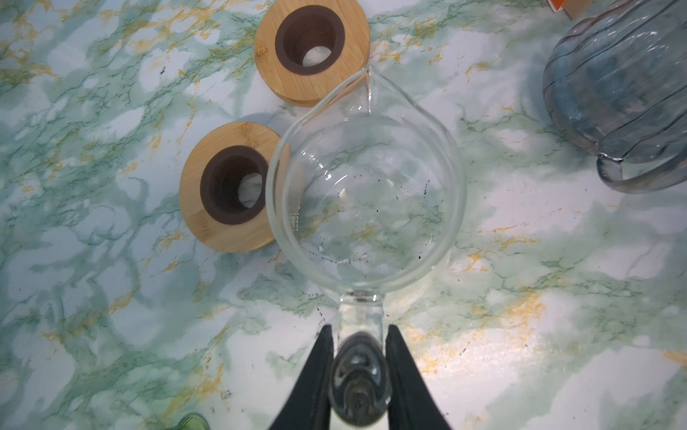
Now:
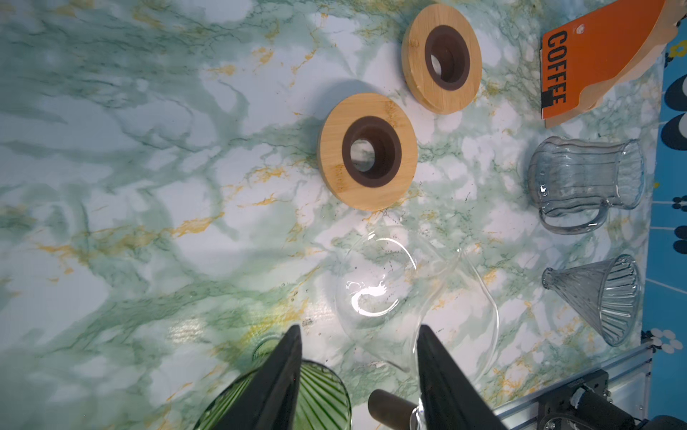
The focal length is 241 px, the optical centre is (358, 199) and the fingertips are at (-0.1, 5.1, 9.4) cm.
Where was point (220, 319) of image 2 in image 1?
[146, 390]
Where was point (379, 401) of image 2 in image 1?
out of view
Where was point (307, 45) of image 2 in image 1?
[186, 114]
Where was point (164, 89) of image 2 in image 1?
[97, 200]
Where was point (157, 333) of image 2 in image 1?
[104, 403]
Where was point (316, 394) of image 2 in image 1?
out of view
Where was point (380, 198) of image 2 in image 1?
[251, 234]
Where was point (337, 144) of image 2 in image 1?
[195, 191]
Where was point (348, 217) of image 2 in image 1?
[252, 262]
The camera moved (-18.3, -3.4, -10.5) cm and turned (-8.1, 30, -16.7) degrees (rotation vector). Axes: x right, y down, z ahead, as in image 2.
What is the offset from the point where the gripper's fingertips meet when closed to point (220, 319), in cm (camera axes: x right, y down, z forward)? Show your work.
In image 1: (146, 390)
Lens distortion: small
Corrected for the turn = (146, 390) rotated by (8.1, -30, 16.7) degrees = (-407, 378)
Shift in x = -407 - 220 = -627 px
Pixels from centre = -407 - 358 = -765 px
Depth = (focal length * move right - pixels from centre * move ahead) / shift = (241 * (-18.3) - (-765) * (-10.5)) / (-627) = (-4410.3 - 8032.5) / (-627) = -12442.8 / (-627) = 19.8 cm
Right of the camera: about -11.4 cm
Down from the camera: about 9.3 cm
Offset = (right, down, depth) - fingertips = (-11.4, 9.3, 19.8) - (-0.1, 5.1, 9.4) = (-11.3, 4.2, 10.4) cm
Is that point where the fingertips would close? no
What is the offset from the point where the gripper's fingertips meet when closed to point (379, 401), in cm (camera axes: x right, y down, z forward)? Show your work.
In image 1: out of view, so can't triangulate
Depth by eye: about 21.7 cm
Right of the camera: about 1.9 cm
Down from the camera: about 17.1 cm
Offset = (right, down, depth) - fingertips = (1.9, 17.1, 21.7) - (-0.1, 5.1, 9.4) = (2.0, 12.0, 12.3) cm
Is that point where the fingertips would close? no
